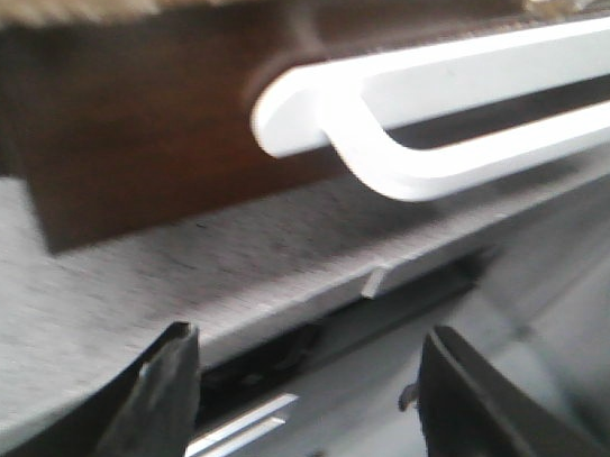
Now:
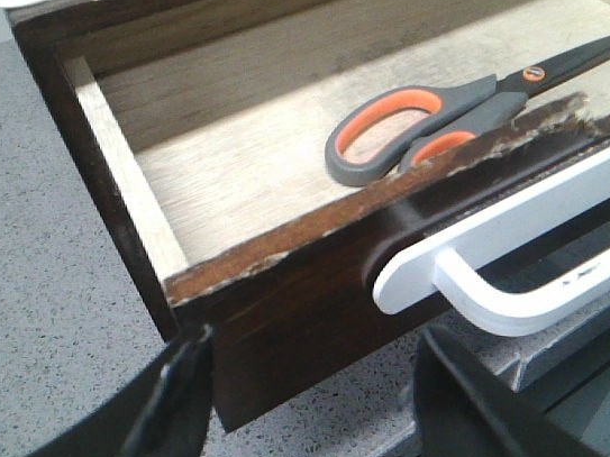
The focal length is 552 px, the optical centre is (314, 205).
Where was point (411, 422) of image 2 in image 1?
[260, 305]
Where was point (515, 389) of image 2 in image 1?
[371, 295]
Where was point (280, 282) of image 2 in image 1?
[143, 56]
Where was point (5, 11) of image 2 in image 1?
out of view
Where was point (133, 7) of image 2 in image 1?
out of view
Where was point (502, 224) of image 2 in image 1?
[413, 78]
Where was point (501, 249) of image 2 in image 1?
[402, 113]
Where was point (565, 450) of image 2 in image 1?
on the gripper
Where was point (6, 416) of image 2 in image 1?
out of view
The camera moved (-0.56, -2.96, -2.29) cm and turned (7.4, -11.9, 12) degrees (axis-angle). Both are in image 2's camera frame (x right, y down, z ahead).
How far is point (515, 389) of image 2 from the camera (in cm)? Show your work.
Same point in image 1: (371, 295)
Lens distortion: small
Without the rotation = (371, 295) rotated by (-7.4, 11.9, -12) degrees = (521, 349)
Parallax in y = 349 − 389 = -40 px
Pixels from centre = 349 − 205 = 144 px
Depth = (focal length × move down − pixels from centre × move ahead) / parallax = (552 × (-2.96) − 144 × (-2.29)) / (-40) = (-1633.92 − (-329.76)) / (-40) = -1304.16 / (-40) = 32.6 cm
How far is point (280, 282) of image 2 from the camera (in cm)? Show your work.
Same point in image 1: (143, 56)
Lens distortion: small
Without the rotation = (143, 56) rotated by (-7.4, 11.9, -12) degrees = (246, 159)
Parallax in y = 159 − 282 = -123 px
Pixels from centre = 159 − 205 = -46 px
Depth = (focal length × move down − pixels from centre × move ahead) / parallax = (552 × (-2.96) − (-46) × (-2.29)) / (-123) = (-1633.92 − 105.34) / (-123) = -1739.26 / (-123) = 14.1 cm
